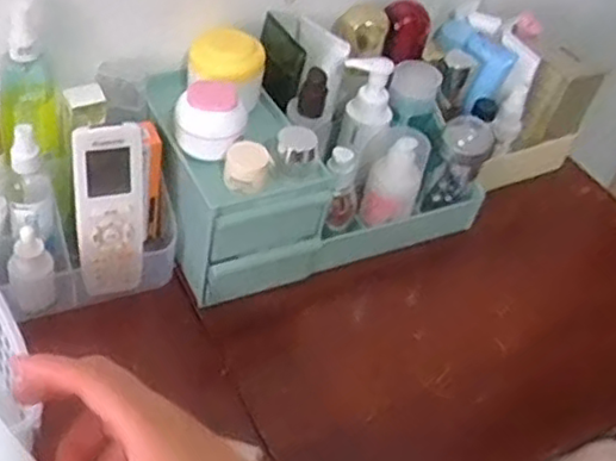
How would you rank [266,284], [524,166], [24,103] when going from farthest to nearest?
[524,166] → [266,284] → [24,103]

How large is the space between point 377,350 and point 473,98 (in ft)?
0.86

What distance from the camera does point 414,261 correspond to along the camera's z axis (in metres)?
0.78

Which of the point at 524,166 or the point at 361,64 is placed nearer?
the point at 361,64

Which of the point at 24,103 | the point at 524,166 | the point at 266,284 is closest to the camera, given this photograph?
the point at 24,103

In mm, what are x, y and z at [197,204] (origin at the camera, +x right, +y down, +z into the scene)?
(-86, -21, 593)

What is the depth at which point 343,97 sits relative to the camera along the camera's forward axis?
2.341 feet

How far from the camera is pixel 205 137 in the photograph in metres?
0.59

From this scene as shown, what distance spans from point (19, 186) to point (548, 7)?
3.092 ft

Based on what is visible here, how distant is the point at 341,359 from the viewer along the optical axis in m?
0.77

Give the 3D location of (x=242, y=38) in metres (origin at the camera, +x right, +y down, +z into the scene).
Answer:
(-0.055, -0.163, 0.640)

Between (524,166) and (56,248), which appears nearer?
(56,248)

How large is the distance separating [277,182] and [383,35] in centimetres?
19.3

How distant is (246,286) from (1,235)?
0.20 meters

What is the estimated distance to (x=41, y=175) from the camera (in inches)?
23.44

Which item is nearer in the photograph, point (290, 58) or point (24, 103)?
point (24, 103)

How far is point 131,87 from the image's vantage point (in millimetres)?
616

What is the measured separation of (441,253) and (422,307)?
6.2cm

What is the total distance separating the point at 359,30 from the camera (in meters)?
0.70

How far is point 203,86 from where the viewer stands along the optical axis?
0.60m

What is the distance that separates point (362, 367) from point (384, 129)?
0.24m

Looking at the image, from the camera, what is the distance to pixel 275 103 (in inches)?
26.15

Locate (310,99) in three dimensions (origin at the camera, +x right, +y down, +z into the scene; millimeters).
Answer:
(2, -113, 662)
